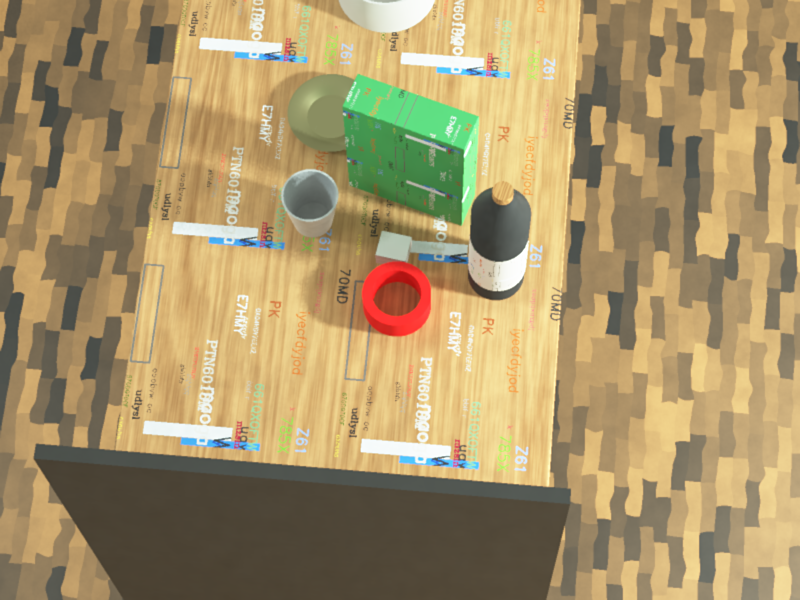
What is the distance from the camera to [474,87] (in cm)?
317.7

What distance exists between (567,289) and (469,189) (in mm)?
920

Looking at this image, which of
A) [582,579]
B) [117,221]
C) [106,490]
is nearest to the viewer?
[106,490]

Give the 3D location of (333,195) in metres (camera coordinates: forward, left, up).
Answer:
(3.038, 0.103, 0.162)

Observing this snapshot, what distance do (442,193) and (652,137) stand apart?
1133 millimetres

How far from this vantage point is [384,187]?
3.07 meters

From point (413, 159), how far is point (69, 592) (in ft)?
4.11

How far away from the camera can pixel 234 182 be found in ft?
10.23

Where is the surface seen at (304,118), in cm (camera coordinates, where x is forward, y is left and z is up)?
(315.3, 15.4, 29.3)

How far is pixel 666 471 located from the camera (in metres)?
3.76

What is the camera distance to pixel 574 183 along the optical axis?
398.9 centimetres

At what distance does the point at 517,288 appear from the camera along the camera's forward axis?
3.03m

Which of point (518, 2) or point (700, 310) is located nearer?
point (518, 2)

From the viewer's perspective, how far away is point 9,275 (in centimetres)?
393.0

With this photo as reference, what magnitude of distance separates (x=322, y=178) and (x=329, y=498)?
684 millimetres

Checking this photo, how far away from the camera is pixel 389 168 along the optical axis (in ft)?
9.82
